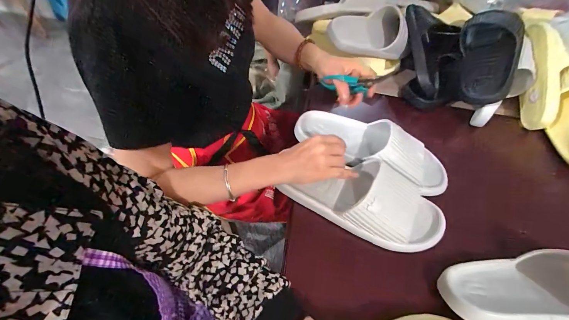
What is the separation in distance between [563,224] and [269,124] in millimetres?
714

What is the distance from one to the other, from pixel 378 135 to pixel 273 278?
335mm

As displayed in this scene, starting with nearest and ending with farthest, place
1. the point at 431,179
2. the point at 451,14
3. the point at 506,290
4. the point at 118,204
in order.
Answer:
the point at 118,204 < the point at 506,290 < the point at 431,179 < the point at 451,14

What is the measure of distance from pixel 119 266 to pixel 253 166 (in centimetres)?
20.6

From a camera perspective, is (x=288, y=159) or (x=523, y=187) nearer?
(x=288, y=159)

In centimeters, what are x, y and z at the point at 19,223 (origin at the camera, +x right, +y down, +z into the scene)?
(-16.0, 3.9, 15.9)

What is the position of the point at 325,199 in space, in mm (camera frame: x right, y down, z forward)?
(67, 65, 431)

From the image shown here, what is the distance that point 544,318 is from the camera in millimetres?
317

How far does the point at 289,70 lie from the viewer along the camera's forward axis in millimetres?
1300

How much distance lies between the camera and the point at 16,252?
6.04 inches

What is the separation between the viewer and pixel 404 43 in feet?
2.065

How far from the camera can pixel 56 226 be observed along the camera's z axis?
0.175 metres

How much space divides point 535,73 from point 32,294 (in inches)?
33.86

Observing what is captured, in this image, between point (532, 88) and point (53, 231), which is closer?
point (53, 231)

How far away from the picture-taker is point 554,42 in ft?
1.881

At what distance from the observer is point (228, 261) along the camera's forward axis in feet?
1.059

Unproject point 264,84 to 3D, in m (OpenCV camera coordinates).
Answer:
(-0.113, -0.427, 1.490)

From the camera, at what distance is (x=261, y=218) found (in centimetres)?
72.3

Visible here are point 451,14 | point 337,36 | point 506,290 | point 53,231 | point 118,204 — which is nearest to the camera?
point 53,231

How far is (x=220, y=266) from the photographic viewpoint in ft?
1.038

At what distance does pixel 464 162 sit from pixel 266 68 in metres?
1.131

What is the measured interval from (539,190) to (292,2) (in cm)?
234.0

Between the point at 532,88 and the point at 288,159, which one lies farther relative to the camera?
the point at 532,88
